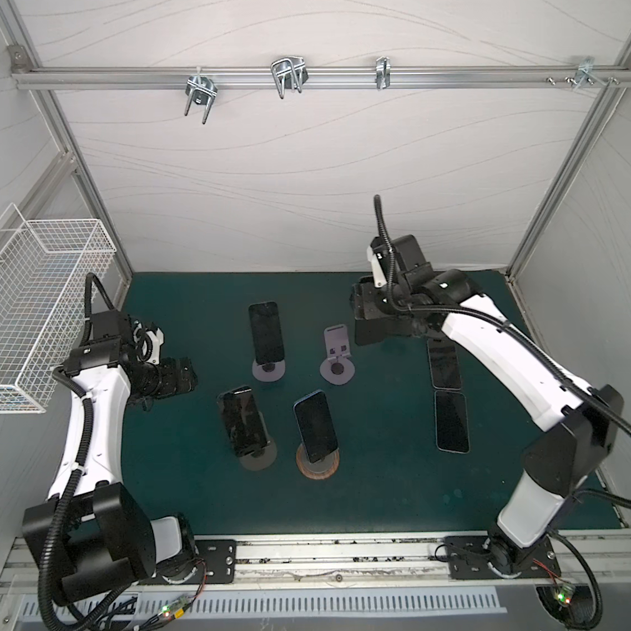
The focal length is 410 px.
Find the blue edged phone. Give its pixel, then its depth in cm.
(313, 418), 78.4 cm
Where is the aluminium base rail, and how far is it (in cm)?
(584, 561), 73.1 cm
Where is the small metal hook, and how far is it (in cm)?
(383, 77), 80.2 cm
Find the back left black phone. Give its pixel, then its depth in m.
(267, 336), 0.960 m
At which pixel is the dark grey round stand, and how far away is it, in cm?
(262, 459), 87.9 cm
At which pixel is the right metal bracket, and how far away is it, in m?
(585, 72), 0.787 m
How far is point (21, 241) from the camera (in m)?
0.764
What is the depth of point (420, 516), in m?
0.817
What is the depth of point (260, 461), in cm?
87.7
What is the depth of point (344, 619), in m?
0.703
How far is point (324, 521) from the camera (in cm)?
80.9
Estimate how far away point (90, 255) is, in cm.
73.8
